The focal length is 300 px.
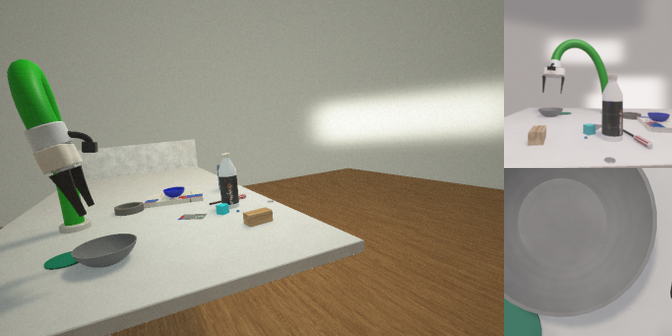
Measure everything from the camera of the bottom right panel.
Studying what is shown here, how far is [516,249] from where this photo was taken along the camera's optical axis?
23.9 cm

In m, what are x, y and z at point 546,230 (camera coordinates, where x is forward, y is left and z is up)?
(0.244, 0.034, 0.017)

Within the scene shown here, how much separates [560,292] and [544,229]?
0.176ft

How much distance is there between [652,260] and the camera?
0.257 m

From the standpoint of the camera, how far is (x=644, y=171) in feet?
0.817

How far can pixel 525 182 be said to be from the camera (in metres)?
0.234

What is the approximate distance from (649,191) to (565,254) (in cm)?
8.4

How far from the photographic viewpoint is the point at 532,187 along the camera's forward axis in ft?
0.782

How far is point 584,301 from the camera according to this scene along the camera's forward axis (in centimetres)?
22.4

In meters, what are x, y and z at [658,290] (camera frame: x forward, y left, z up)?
(0.260, -0.061, -0.033)

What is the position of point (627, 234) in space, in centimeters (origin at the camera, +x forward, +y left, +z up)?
(23.4, -3.1, 1.3)

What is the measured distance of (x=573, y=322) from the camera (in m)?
0.257

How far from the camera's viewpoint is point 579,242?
9.71 inches

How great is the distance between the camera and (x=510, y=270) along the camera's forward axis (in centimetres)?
22.8
